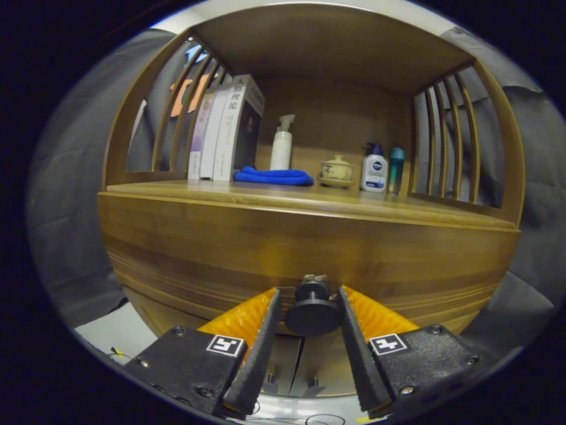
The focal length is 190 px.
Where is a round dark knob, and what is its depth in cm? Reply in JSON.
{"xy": [313, 311], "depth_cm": 10.5}
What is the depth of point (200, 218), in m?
0.12
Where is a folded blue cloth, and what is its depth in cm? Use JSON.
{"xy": [275, 175], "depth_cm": 32.5}
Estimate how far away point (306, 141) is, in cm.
44.1
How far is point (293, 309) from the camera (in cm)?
10.5
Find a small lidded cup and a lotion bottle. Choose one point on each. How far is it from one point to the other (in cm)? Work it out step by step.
Small lidded cup: at (337, 170), depth ≈ 38.4 cm
Lotion bottle: at (375, 170), depth ≈ 41.9 cm
Offset in the image plane ≈ 9.8 cm
Depth offset = 41.9 - 38.4 = 3.5 cm
Distance = sqrt(offset in the image plane^2 + depth offset^2) = sqrt(9.8^2 + 3.5^2) = 10.4 cm
